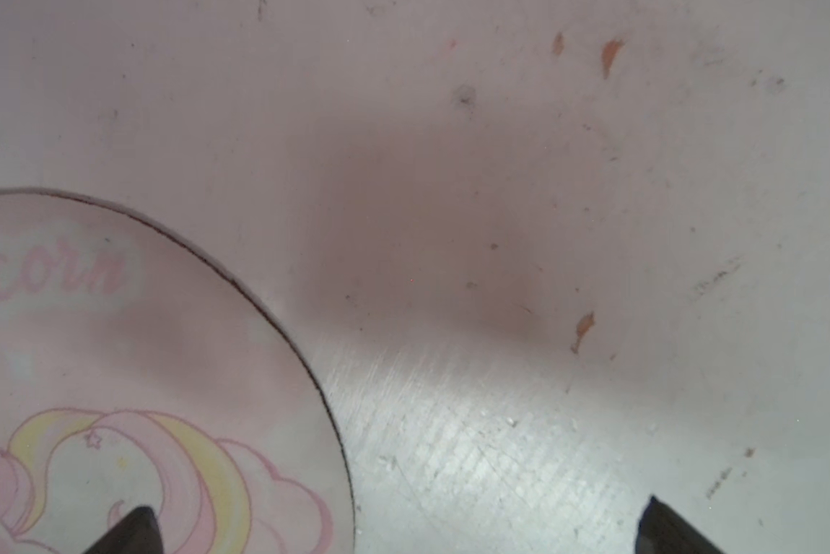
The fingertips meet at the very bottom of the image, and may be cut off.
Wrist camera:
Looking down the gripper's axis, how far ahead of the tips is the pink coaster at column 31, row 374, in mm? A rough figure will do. 47
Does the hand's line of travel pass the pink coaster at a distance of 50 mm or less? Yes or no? No.
